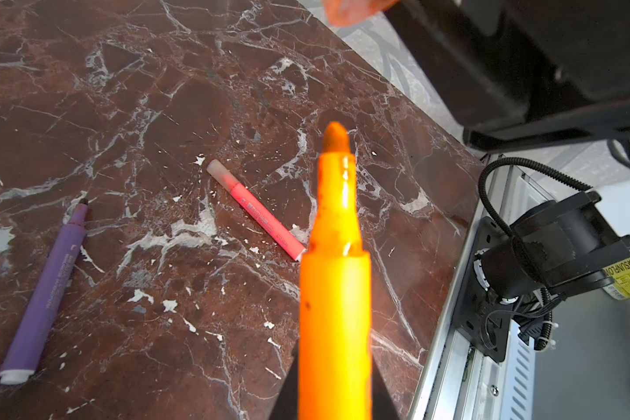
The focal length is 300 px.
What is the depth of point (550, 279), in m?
0.299
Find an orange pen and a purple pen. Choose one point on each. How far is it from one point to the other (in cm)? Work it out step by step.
Orange pen: pixel (339, 369), depth ≈ 5.6 cm
Purple pen: pixel (41, 311), depth ≈ 19.4 cm
Gap across the image ≈ 19.9 cm
Depth gap = 19.4 - 5.6 = 13.8 cm
Distance = √(gap across the image² + depth gap²) = √(19.9² + 13.8²) = 24.2 cm
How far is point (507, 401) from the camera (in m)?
0.317
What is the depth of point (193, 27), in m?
0.422
